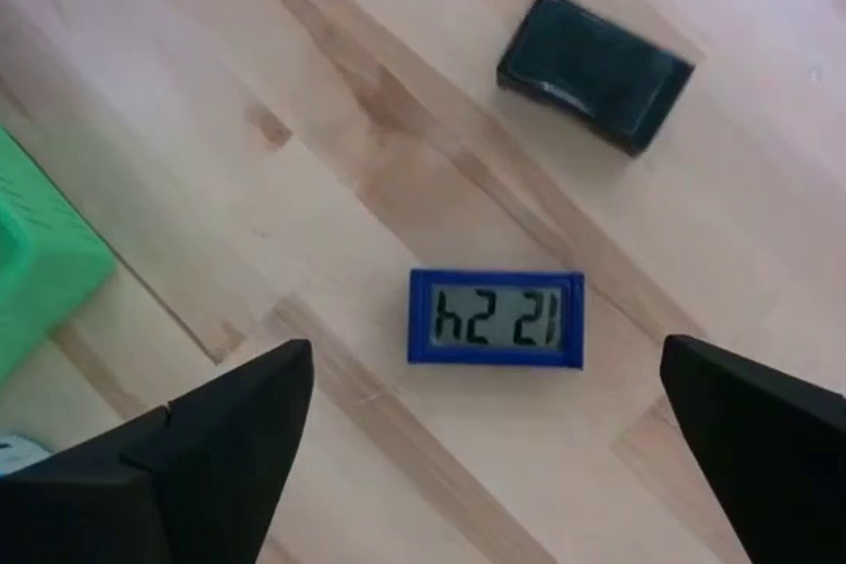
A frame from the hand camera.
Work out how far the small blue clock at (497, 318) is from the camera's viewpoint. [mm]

about 181 mm

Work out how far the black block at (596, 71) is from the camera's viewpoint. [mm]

about 177 mm

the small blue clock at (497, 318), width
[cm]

about 3.3 cm

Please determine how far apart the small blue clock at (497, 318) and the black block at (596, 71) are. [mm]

about 93 mm

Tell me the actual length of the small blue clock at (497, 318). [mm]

about 62 mm

